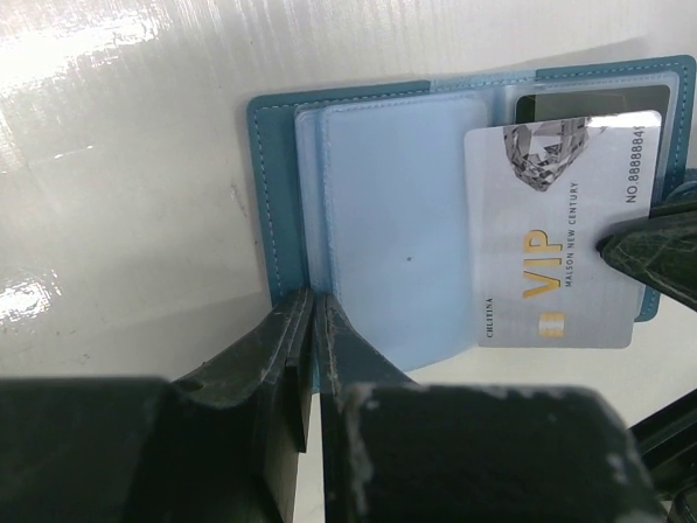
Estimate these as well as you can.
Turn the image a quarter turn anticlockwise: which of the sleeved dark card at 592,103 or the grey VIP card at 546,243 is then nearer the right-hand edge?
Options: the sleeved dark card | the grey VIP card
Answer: the grey VIP card
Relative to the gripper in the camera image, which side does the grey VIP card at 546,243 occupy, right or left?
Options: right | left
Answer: right
